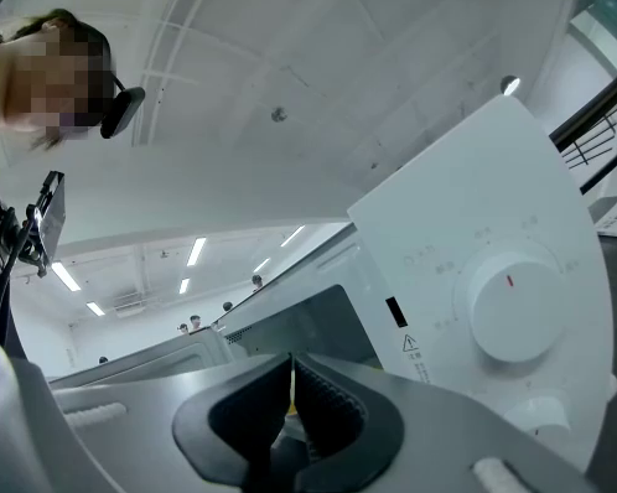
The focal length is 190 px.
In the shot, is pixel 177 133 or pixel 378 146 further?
pixel 378 146

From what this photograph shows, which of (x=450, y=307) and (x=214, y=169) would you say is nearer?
(x=450, y=307)

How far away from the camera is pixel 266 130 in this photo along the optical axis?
264.6 centimetres

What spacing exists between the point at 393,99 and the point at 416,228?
13.815ft

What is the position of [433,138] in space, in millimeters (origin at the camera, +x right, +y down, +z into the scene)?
(3264, -2873, 4158)

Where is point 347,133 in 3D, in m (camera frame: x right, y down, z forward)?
(0.753, -2.153, 3.301)

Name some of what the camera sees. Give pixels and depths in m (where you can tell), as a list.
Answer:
- round dial [516,291]
- control panel [451,259]: 0.072 m

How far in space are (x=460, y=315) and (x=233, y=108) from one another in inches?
117.49

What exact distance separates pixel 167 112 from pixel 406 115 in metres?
4.21

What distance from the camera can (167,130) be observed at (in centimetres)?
185.4

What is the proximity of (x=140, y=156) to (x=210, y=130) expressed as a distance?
3.252 feet

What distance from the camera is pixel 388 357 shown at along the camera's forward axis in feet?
0.41

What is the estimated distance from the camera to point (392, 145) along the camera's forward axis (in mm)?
4018

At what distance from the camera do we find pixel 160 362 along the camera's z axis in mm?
220

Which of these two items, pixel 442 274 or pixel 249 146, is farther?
pixel 249 146

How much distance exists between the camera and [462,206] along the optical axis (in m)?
0.07

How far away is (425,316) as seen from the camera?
0.08 meters

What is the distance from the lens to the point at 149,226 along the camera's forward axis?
4.889ft
